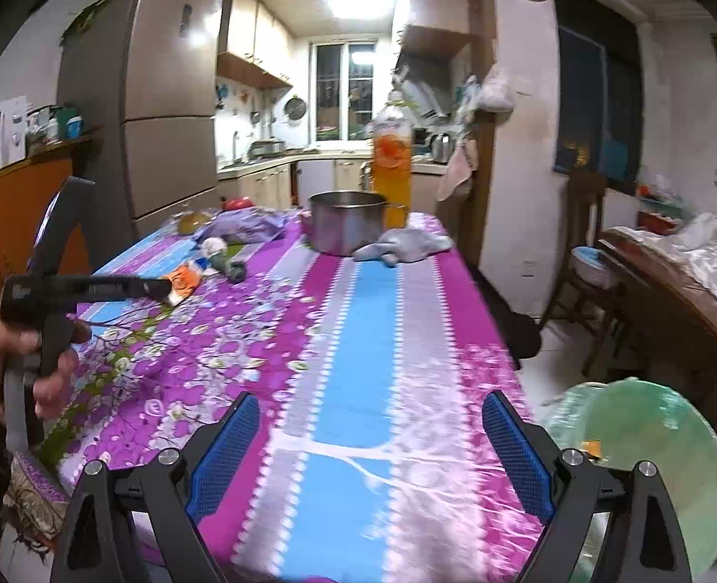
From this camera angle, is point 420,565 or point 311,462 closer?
point 420,565

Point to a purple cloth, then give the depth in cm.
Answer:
(244, 225), 54.8 cm

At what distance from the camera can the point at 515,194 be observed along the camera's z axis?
4.374 ft

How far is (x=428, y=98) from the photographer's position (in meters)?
1.951

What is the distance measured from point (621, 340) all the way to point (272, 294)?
1879 millimetres

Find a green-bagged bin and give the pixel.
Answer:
[657, 447]

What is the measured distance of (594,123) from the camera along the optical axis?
3.741ft

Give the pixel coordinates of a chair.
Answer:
[586,196]

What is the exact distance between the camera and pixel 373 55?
2.797 m

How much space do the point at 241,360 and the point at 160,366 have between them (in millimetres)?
95

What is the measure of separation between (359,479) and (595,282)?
4.667ft

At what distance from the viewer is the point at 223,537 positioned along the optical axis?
12.7 centimetres

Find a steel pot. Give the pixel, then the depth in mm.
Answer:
(345, 220), 473 mm

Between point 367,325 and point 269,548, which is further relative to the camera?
point 367,325

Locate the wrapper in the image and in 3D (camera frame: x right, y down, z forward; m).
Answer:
(186, 276), at (-0.257, -0.025, 0.397)

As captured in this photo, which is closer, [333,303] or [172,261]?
[333,303]

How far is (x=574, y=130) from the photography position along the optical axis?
116.6 centimetres

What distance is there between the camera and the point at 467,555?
0.390 feet

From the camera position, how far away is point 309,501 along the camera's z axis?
15.7cm

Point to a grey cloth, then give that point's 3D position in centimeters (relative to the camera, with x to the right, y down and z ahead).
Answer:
(407,245), at (7.6, -7.3, 46.8)

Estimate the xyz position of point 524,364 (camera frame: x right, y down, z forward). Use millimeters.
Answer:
(815, 351, 1296)

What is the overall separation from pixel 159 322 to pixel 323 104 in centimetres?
363.5

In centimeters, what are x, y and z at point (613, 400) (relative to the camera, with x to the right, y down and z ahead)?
(27.7, 11.4, 22.4)
